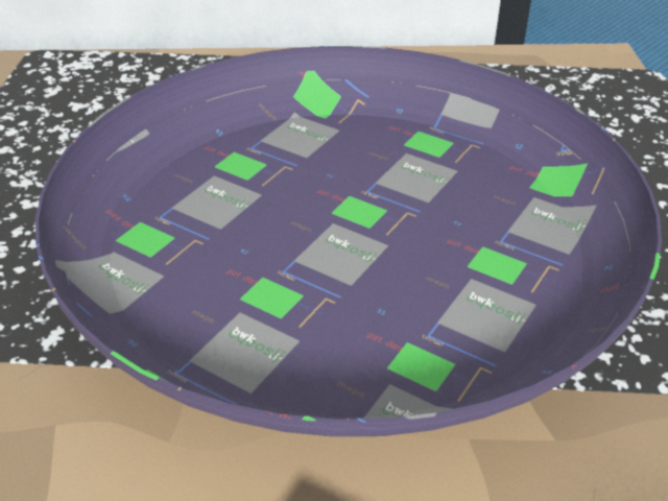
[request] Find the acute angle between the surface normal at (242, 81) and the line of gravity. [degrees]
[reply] Approximately 55 degrees.
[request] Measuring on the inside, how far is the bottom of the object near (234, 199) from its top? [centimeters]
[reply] Approximately 2.4 cm.
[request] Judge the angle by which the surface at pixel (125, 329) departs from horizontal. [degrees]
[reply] Approximately 31 degrees.
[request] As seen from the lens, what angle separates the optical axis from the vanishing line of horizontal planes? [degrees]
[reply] Approximately 40 degrees.
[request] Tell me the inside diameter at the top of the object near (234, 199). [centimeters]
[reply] Approximately 21.4 cm.
